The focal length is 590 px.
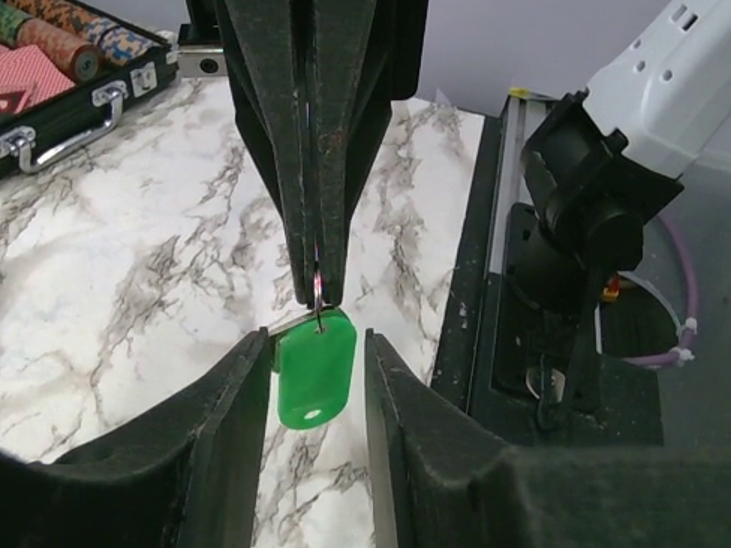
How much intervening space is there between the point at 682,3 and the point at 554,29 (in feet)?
1.089

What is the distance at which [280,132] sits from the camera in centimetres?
13.9

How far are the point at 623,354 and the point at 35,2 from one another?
61.9cm

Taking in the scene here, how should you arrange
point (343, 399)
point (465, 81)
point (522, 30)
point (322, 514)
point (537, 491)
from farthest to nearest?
point (465, 81) > point (522, 30) > point (322, 514) > point (343, 399) > point (537, 491)

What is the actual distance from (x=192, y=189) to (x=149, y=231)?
5.9 cm

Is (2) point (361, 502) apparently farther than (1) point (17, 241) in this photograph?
No

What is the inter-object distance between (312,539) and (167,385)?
4.93 inches

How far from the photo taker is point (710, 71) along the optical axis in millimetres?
297

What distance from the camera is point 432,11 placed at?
62.3cm

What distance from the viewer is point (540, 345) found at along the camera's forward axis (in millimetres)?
414

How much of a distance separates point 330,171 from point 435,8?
0.550 meters

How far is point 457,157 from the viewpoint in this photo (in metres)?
0.571

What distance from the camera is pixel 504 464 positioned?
0.034m

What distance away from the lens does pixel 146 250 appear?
41.9cm

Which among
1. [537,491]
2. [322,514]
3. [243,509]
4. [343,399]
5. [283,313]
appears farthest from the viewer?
[283,313]

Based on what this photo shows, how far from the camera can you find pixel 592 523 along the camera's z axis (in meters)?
0.032

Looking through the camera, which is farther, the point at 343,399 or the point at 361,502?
the point at 361,502

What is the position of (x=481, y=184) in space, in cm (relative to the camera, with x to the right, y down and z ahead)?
(10.7, -8.2, 54.6)

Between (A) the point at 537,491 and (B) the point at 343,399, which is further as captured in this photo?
(B) the point at 343,399

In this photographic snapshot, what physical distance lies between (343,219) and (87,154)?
413mm

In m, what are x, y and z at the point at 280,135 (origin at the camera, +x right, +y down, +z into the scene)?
(-0.020, -0.033, 0.139)

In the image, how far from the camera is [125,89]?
49.9 centimetres

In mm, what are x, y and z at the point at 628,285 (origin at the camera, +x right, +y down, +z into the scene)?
(216, 9, 489)
